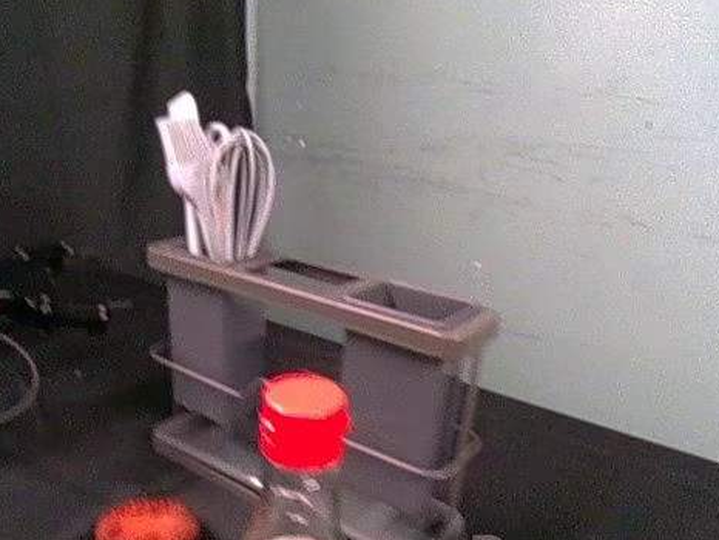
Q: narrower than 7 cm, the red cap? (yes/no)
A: yes
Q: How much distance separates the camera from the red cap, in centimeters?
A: 20.2 cm
